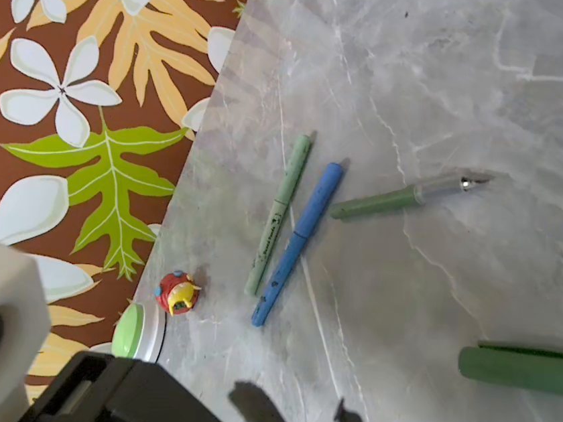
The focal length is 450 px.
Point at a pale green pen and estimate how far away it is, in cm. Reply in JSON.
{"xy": [304, 141], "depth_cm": 38.9}
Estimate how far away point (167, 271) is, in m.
0.581
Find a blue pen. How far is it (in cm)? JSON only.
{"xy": [326, 187], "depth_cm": 34.1}
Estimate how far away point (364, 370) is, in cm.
26.7
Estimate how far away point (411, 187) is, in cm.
26.8
